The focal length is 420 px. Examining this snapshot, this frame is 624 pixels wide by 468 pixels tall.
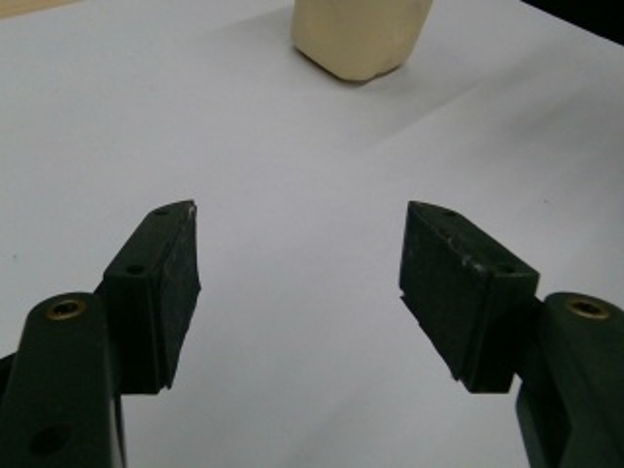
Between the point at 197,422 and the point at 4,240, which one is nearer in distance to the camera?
the point at 197,422

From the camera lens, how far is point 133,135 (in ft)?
0.847

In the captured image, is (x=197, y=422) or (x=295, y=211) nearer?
(x=197, y=422)

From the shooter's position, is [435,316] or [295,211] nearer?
[435,316]

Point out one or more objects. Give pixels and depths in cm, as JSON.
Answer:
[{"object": "cup", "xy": [361, 34], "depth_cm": 29.6}]

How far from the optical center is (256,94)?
30.6 cm

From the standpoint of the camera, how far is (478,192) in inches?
11.10

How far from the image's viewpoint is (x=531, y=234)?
0.267 meters

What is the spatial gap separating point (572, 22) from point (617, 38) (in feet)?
0.161

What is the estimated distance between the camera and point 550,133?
0.337m

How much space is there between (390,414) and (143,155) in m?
0.196

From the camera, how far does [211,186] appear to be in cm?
24.4

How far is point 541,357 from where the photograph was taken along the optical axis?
7.8 cm

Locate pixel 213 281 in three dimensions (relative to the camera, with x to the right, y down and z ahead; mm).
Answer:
(-49, 24, 207)

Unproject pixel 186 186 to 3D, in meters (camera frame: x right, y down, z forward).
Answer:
(-0.073, -0.028, 0.241)

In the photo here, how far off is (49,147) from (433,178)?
24.0 cm

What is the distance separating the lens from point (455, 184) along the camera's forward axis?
282mm

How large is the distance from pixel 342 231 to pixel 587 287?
14.0 centimetres
